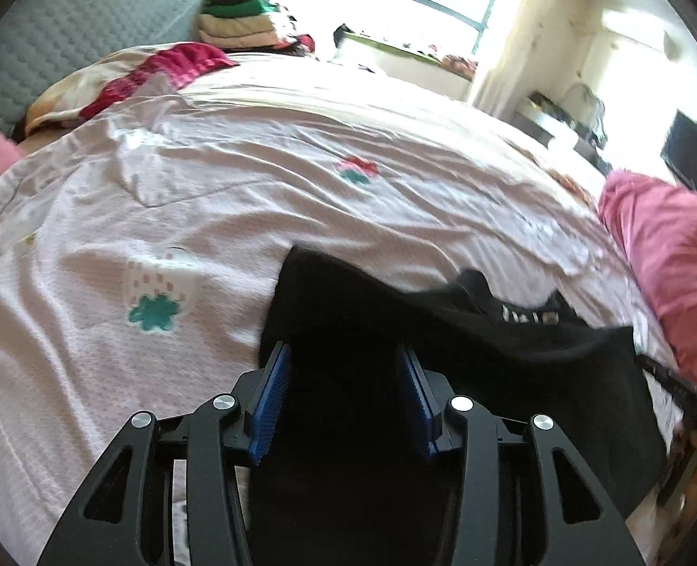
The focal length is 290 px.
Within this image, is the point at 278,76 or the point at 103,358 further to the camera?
the point at 278,76

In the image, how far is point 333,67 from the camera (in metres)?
1.051

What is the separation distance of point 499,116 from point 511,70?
1.782 ft

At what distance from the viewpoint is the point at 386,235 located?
245 mm

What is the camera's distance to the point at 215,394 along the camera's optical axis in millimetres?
132

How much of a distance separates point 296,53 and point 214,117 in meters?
1.409

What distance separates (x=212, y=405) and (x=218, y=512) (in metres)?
0.037

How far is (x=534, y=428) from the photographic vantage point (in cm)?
6.0

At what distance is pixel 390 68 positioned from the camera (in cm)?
204.2

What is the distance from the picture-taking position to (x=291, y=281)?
0.492 feet

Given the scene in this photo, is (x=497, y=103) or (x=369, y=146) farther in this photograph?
(x=497, y=103)

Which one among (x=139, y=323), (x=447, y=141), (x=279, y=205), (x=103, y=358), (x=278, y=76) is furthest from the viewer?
(x=278, y=76)

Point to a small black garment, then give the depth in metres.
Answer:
(434,356), 0.140 metres

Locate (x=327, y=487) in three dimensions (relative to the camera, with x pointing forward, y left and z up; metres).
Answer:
(0.105, 0.009, -0.093)

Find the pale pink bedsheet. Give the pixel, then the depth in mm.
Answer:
[203,194], 233 mm

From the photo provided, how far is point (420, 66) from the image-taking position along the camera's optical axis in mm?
2034

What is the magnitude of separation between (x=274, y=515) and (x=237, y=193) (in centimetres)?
24.8

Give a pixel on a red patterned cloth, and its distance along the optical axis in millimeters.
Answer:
(179,61), 472 millimeters

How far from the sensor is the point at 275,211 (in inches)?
9.07

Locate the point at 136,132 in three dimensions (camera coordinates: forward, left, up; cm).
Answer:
(26.8, 28.6, 20.5)
